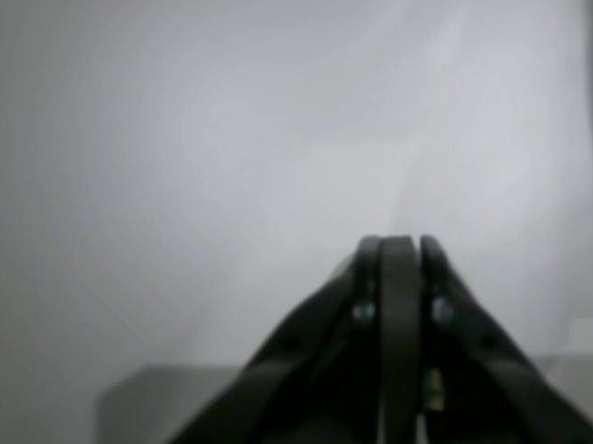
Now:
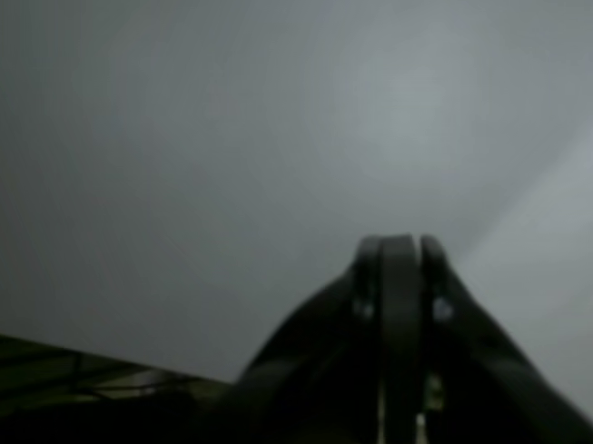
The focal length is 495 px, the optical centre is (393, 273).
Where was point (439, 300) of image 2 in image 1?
on the gripper
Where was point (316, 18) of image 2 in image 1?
out of view
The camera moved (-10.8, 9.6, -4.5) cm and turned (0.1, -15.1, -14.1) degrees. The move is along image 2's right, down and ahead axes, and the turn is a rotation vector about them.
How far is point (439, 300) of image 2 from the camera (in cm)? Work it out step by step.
Same point in image 1: it moves with the camera, so can't triangulate
Depth ≈ 9.4 cm
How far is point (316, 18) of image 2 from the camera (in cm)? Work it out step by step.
Same point in image 1: out of view, so can't triangulate
Depth ≈ 19.5 cm
